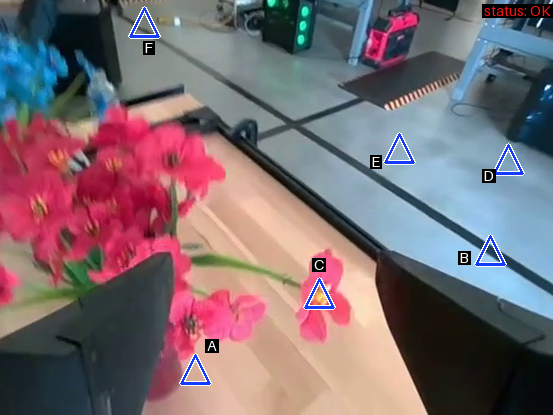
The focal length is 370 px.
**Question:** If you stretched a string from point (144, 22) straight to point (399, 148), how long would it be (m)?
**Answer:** approximately 2.80 m

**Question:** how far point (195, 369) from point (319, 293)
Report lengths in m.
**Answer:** approximately 0.34 m

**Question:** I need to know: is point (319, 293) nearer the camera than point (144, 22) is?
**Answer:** yes

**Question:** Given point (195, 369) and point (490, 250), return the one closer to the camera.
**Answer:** point (195, 369)

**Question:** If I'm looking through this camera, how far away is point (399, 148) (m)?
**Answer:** approximately 2.35 m

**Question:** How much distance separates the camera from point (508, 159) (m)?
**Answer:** approximately 2.38 m

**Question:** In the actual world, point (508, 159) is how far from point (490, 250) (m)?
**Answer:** approximately 0.88 m

